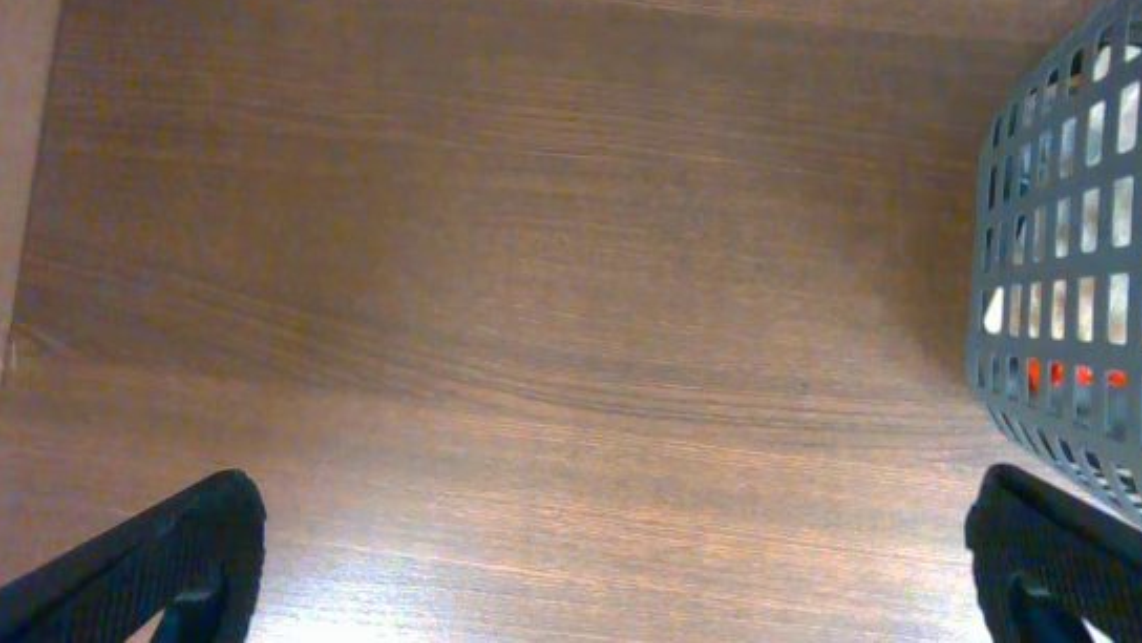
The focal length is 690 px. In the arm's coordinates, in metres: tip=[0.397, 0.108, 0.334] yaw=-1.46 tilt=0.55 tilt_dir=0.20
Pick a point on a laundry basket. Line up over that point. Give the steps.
Laundry basket: pixel (1136, 326)
Where the gripper would land: (666, 367)
Error right in the picture ≈ 0.157 m
Error up in the picture ≈ 0.026 m
Picture right, in the arm's axes = (cos(yaw), sin(yaw)) = (cos(-1.46), sin(-1.46)) = (0.111, -0.994)
Picture up, in the arm's axes = (-sin(yaw), cos(yaw)) = (0.994, 0.111)
Move = error right × picture right + error up × picture up = 0.157 × (0.111, -0.994) + 0.026 × (0.994, 0.111) = (0.043, -0.153) m
New position = tip + move = (0.397, 0.108) + (0.043, -0.153) = (0.440, -0.045) m
Length of the move = √(0.043² + (-0.153)²) = 0.159 m
Lined up before moving (within 0.02 m)? 0.159 ≥ 0.02, so no
